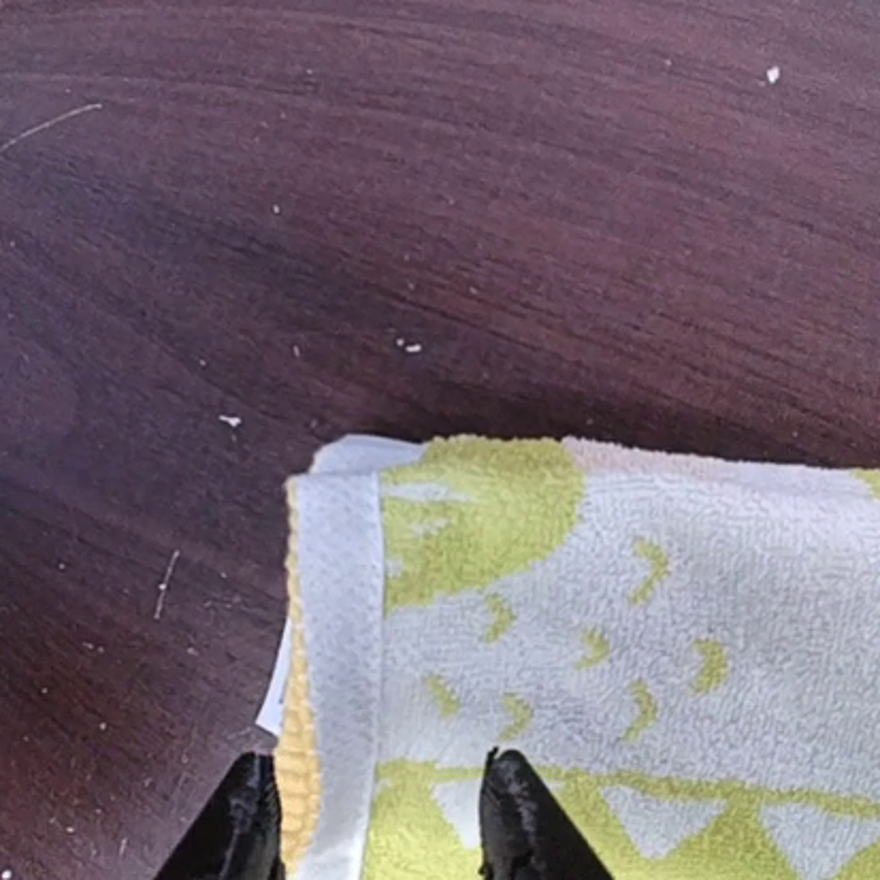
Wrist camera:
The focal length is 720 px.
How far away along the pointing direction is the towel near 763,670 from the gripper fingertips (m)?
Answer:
0.014 metres
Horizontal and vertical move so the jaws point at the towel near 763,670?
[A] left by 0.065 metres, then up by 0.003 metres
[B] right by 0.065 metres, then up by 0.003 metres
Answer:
B
